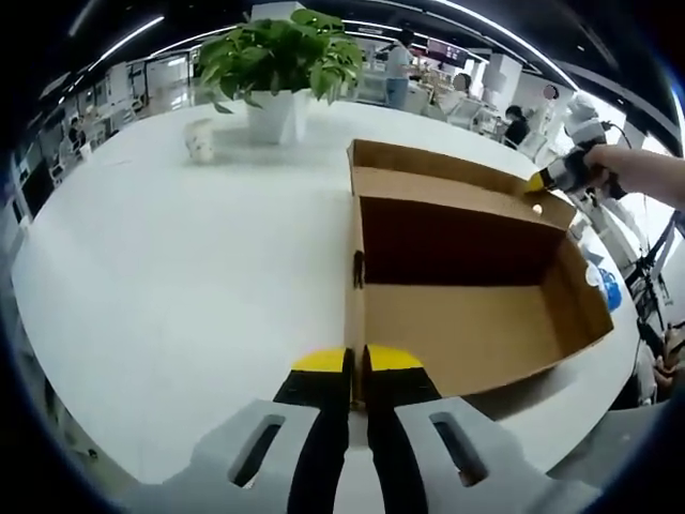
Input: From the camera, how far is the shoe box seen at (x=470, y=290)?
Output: 232 millimetres.
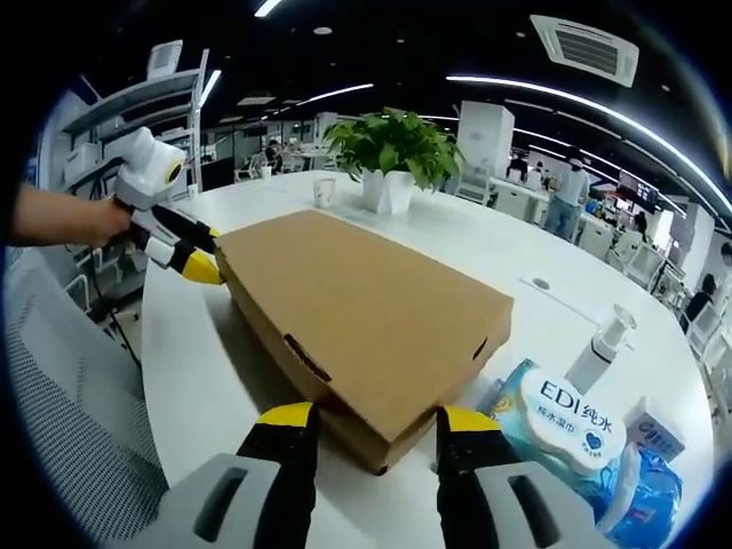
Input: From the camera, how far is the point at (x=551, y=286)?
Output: 402 millimetres.
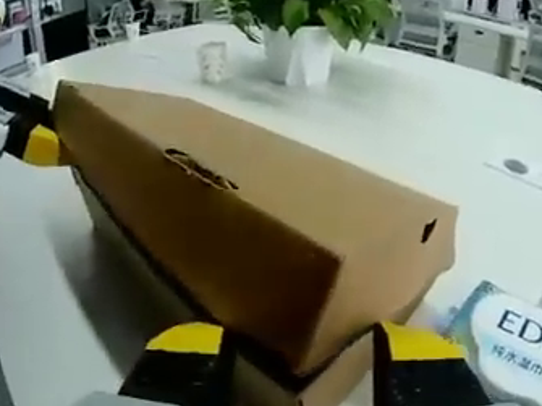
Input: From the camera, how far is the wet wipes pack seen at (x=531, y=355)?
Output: 128 millimetres.
